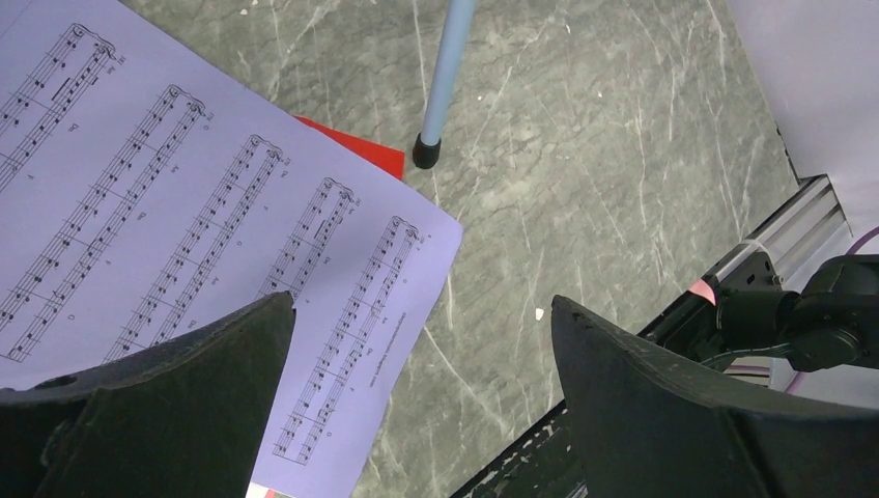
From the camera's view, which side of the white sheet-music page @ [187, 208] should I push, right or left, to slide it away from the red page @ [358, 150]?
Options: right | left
right
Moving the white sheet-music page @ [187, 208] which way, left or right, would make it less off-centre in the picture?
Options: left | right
right
